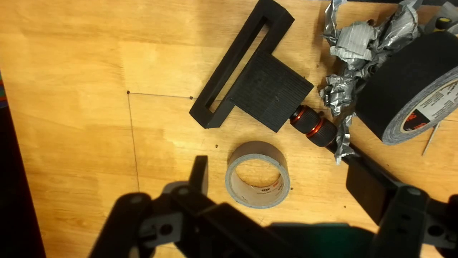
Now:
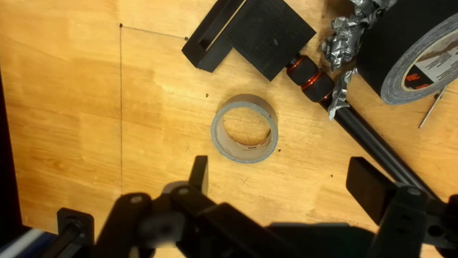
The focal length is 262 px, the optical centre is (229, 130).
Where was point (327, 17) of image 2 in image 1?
[321, 66]
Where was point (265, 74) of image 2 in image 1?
[270, 127]
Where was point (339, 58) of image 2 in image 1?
[338, 107]
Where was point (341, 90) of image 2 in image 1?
[344, 135]
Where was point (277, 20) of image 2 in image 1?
[276, 79]
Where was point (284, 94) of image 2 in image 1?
[290, 138]
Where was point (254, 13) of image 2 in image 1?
[254, 75]
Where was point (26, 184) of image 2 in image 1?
[51, 243]
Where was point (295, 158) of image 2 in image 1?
[307, 194]
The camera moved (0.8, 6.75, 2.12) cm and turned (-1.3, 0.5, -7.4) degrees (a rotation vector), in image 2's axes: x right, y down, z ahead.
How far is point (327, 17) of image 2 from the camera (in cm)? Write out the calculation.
Match in image 1: (321, 66)
Lens distortion: small
Corrected for the turn = (321, 66) rotated by (1.3, -0.5, 7.4) degrees = (327, 72)
Shift in y = 72 - 17 = 55 px
Pixels from centre = 72 - 130 = -58 px
Depth = (focal length × move down - pixels from centre × move ahead) / shift = (262 × 6.75 - (-58) × 2.12) / 55 = (1768.5 - (-122.96)) / 55 = 1891.46 / 55 = 34.4 cm
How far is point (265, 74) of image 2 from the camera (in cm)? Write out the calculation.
Match in image 1: (270, 127)
Lens distortion: small
Corrected for the turn = (270, 127) rotated by (1.3, -0.5, 7.4) degrees = (268, 126)
Shift in y = 126 - 74 = 52 px
Pixels from centre = 126 - 130 = -4 px
Depth = (focal length × move down - pixels from centre × move ahead) / shift = (262 × 6.75 - (-4) × 2.12) / 52 = (1768.5 - (-8.48)) / 52 = 1776.98 / 52 = 34.2 cm
